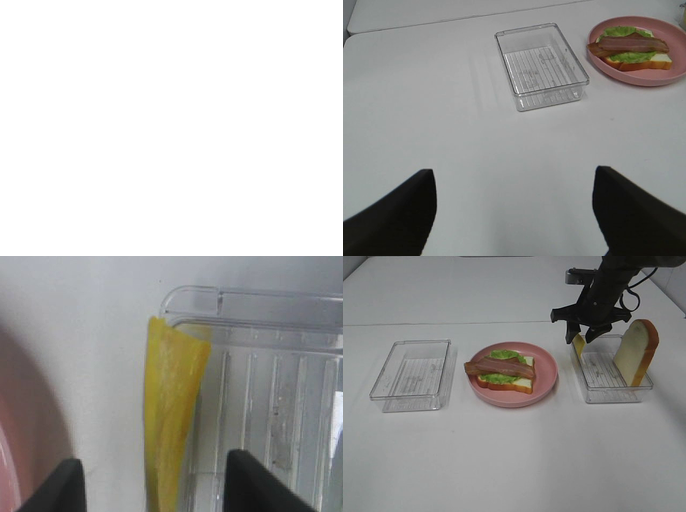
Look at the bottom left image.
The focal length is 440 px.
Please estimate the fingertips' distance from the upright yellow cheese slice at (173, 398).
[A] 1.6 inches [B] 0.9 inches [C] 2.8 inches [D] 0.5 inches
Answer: [A]
